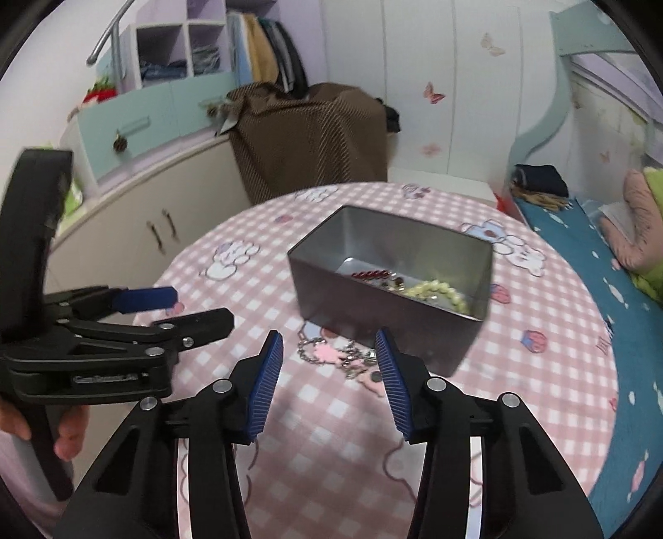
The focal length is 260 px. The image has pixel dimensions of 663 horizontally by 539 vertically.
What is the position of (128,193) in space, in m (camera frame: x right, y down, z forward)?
(-0.579, -0.241, 0.553)

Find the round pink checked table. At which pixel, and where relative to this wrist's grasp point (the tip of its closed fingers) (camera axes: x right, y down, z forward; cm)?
(332, 415), offset (0.2, 6.0, 2.9)

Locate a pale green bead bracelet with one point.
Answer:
[443, 289]

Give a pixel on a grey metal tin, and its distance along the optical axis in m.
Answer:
(398,299), 0.149 m

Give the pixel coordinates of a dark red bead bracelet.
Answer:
[369,274]

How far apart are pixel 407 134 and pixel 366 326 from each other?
1495mm

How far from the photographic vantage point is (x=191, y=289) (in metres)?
0.27

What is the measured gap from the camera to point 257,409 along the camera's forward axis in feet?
0.24

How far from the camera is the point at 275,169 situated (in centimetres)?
93.6

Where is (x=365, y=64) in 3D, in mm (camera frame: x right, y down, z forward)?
(222, -1212, 1092)

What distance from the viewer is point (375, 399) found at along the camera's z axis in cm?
16.5

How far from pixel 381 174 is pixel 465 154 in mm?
630

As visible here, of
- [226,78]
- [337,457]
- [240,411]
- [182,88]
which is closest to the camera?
[240,411]

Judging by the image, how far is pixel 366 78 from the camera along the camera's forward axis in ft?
3.78

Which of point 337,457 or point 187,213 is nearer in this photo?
point 337,457

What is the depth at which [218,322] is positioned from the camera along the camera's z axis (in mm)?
134

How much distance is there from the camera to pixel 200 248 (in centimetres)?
33.4

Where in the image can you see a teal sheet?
[601, 265]

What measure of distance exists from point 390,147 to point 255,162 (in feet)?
2.88

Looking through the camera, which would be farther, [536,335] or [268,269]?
[268,269]

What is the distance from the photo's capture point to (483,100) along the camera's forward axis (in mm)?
974

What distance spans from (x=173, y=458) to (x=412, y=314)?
14.3cm
